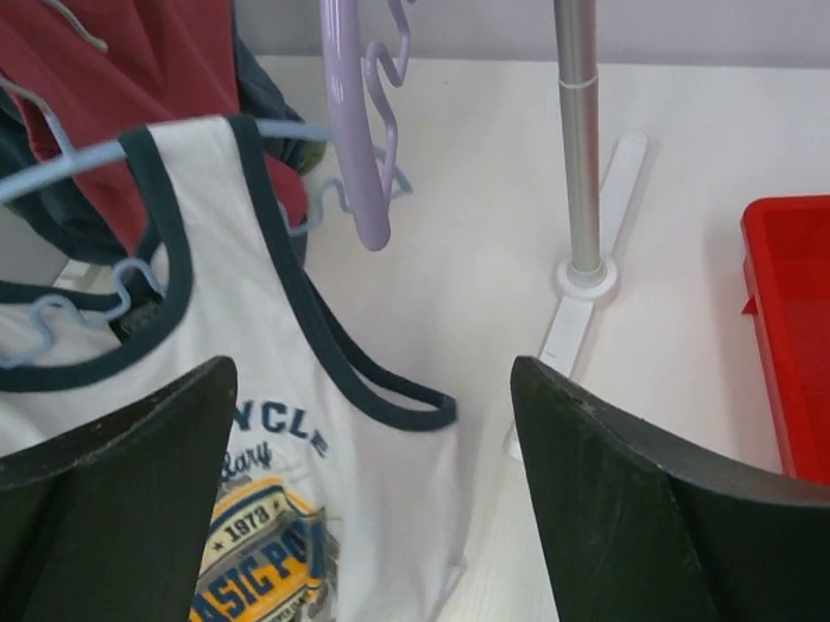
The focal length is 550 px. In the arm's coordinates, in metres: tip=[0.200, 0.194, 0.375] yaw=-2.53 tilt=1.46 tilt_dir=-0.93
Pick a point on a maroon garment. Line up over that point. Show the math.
Maroon garment: at (158, 7)
Going straight down, the gripper lands at: (495, 552)
Gap right in the picture ≈ -0.208 m
Gap up in the picture ≈ 0.381 m
Picture right, in the arm's axes = (cos(yaw), sin(yaw)) = (cos(-2.53), sin(-2.53)) = (-0.819, -0.574)
Picture up, in the arm's axes = (-sin(yaw), cos(yaw)) = (0.574, -0.819)
Move = gap right · picture right + gap up · picture up = -0.208 · (-0.819, -0.574) + 0.381 · (0.574, -0.819) = (0.389, -0.193) m
Target = tip + move = (0.200, 0.194) + (0.389, -0.193) = (0.589, 0.001) m
Length of the move = √(0.389² + (-0.193)²) = 0.434 m
Lined up to begin with (within 0.02 m)? 0.434 ≥ 0.02, so no
